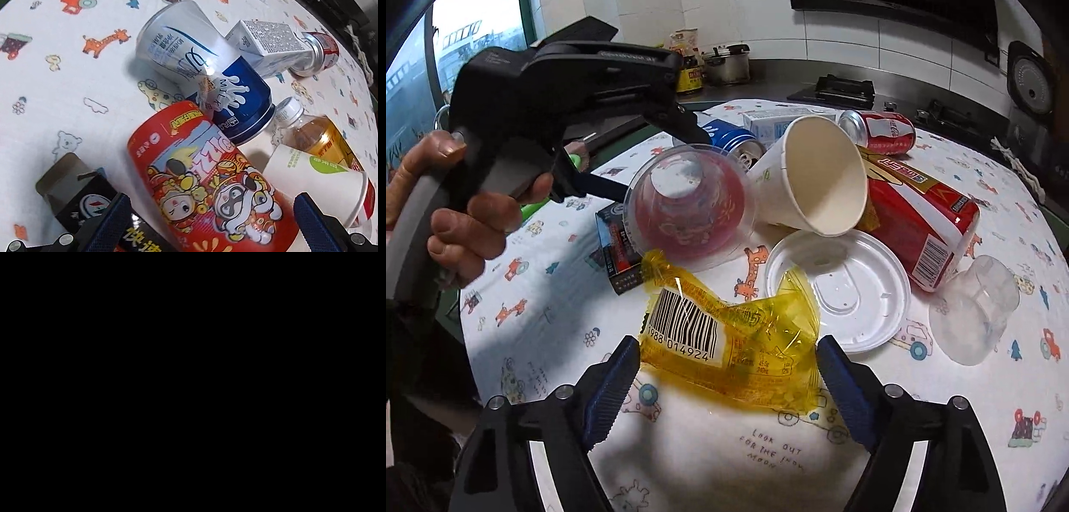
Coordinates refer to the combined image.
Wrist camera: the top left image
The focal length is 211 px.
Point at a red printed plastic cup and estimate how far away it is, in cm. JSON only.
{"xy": [211, 199], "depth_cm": 10.1}
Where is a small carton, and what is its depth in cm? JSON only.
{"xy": [265, 42], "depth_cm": 16.8}
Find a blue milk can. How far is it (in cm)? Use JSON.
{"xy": [238, 100], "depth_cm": 13.3}
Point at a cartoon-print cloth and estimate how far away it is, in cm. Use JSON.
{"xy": [41, 59], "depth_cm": 12.8}
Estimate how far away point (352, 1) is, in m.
0.81
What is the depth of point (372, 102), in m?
0.79
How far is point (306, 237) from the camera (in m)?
0.09
